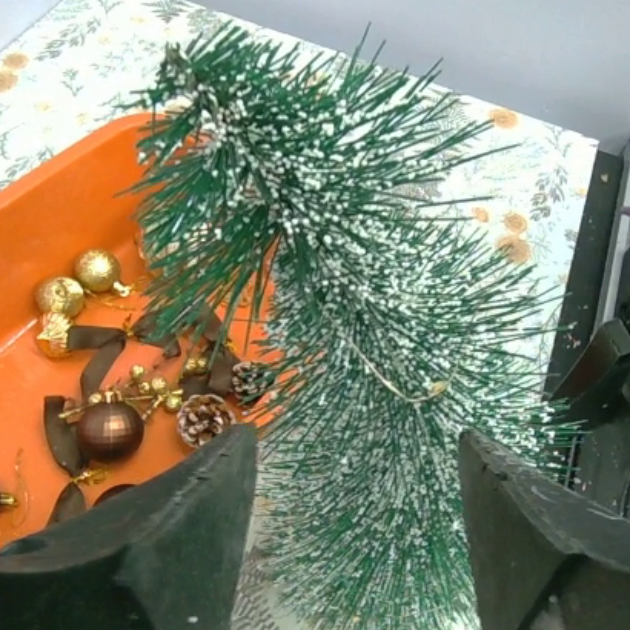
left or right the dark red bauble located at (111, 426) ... left
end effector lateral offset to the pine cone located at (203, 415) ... left 12 centimeters
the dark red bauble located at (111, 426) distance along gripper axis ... 17 centimeters
